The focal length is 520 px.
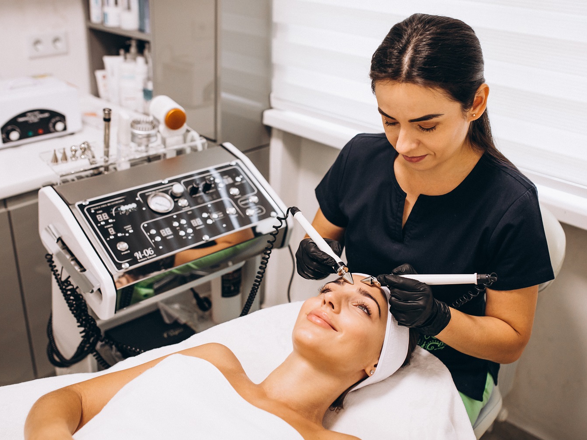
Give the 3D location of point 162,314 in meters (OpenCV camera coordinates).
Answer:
(-0.48, 0.34, 1.91)

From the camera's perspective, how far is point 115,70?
2235mm

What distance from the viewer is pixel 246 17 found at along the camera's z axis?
6.08ft

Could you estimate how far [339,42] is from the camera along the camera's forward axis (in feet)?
5.93

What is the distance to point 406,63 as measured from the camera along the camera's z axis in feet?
3.30

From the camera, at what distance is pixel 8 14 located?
2070mm

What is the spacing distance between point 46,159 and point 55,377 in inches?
24.9

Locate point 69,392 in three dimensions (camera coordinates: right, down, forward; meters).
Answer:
(-0.45, 0.34, 1.03)

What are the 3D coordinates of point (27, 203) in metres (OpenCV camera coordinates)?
(-0.86, -0.05, 1.67)

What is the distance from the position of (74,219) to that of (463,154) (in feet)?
3.07

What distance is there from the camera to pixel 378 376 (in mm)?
1163

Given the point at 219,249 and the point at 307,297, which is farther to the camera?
the point at 307,297

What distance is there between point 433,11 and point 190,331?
132cm

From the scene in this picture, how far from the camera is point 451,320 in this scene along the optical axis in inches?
43.5

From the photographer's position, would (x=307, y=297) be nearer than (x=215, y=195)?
No

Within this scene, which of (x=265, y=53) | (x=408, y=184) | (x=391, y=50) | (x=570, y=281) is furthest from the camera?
(x=265, y=53)

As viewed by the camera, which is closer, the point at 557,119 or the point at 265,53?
the point at 557,119

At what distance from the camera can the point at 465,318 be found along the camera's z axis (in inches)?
44.3

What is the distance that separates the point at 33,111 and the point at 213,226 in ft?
3.06

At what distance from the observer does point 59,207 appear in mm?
1274

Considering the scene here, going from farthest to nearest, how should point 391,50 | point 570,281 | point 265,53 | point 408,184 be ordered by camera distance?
1. point 265,53
2. point 570,281
3. point 408,184
4. point 391,50

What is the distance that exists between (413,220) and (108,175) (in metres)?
0.83

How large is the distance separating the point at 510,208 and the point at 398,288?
316 mm
